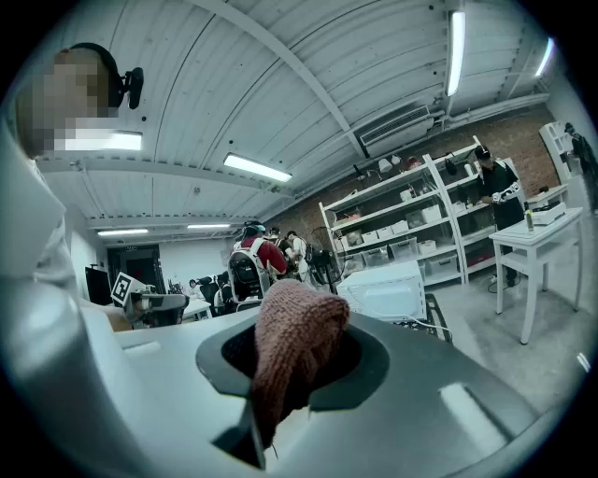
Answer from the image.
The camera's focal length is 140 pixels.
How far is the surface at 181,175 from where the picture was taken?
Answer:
1.58 metres
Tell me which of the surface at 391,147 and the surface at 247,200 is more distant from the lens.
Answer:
the surface at 247,200
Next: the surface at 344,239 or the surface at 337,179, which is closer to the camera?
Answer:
the surface at 344,239
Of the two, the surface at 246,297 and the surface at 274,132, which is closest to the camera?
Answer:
the surface at 246,297
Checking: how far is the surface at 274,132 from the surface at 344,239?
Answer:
2.03 metres
